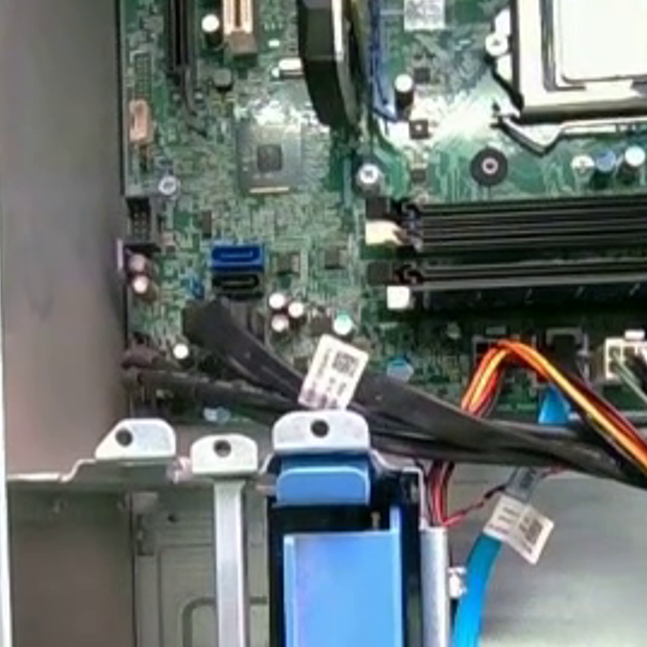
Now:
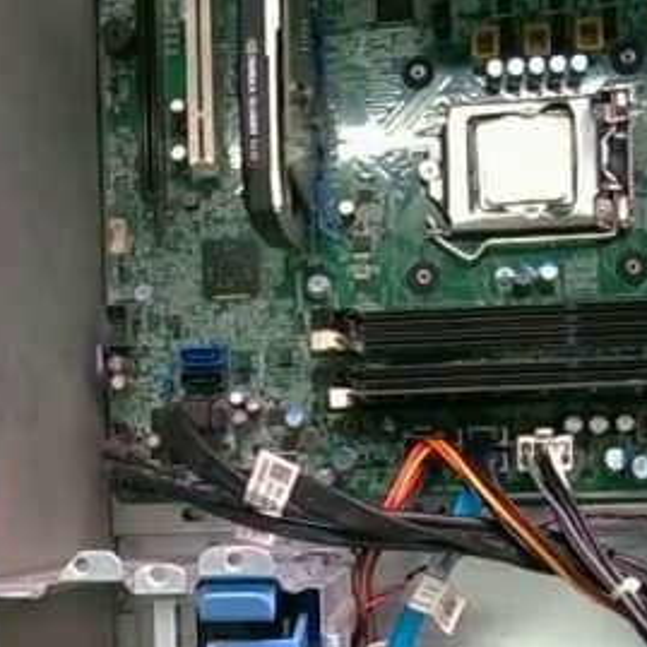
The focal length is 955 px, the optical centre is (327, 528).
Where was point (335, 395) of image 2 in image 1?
[394, 294]
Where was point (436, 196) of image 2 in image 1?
[505, 73]
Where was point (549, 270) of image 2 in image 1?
[634, 156]
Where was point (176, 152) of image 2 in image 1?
[208, 23]
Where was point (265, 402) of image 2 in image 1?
[308, 309]
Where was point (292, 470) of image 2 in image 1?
[359, 359]
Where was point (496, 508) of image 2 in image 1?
[591, 414]
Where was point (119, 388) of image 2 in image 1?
[141, 292]
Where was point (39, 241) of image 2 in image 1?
[54, 103]
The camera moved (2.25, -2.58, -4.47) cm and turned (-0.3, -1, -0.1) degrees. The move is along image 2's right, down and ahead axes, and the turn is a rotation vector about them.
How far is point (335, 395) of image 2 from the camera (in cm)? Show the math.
Same point in image 1: (394, 294)
Lens distortion: small
Without the rotation = (394, 294) rotated by (0.3, 1, 0.1) degrees = (411, 288)
Parallax in y = 288 - 395 = -107 px
Pixels from centre = 288 - 528 = -240 px
Depth = (focal length * move down - pixels from centre * move ahead) / parallax = (955 * (-2.58) - (-240) * (-4.47)) / (-107) = (-2463.9 - 1072.8) / (-107) = -3536.7 / (-107) = 33.1 cm
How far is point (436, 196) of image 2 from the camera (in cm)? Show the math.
Same point in image 1: (505, 73)
Lens distortion: small
Without the rotation = (505, 73) rotated by (0.3, 1, 0.1) degrees = (524, 66)
Parallax in y = 66 - 196 = -130 px
Pixels from centre = 66 - 528 = -462 px
Depth = (focal length * move down - pixels from centre * move ahead) / parallax = (955 * (-2.58) - (-462) * (-4.47)) / (-130) = (-2463.9 - 2065.14) / (-130) = -4529.04 / (-130) = 34.8 cm
